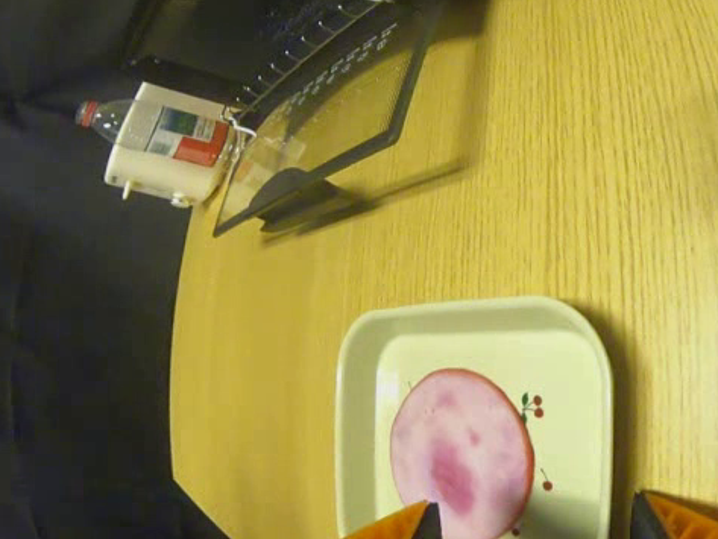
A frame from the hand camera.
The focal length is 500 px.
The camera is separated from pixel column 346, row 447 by 8.7 in.
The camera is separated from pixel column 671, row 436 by 4.4 in.
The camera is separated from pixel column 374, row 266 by 10.5 in.
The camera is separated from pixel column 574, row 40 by 7.3 in.
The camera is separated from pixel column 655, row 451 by 4.5 in.
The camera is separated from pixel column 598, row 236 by 6.0 in.
